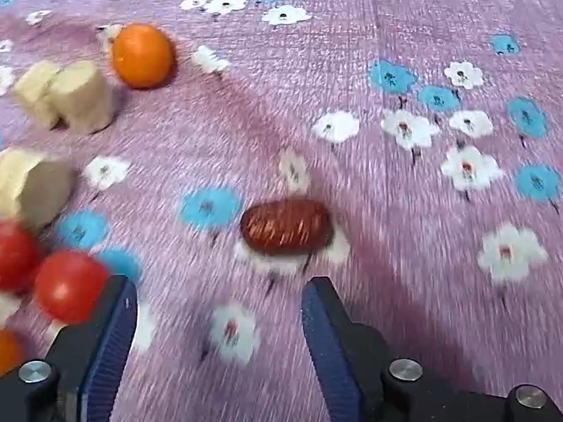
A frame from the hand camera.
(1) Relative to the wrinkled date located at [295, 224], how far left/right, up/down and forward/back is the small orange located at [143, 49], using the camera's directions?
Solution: Left by 6.4 centimetres / up by 7.9 centimetres / forward by 6.3 centimetres.
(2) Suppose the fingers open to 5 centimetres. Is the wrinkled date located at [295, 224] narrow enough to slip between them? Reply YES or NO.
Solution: YES.
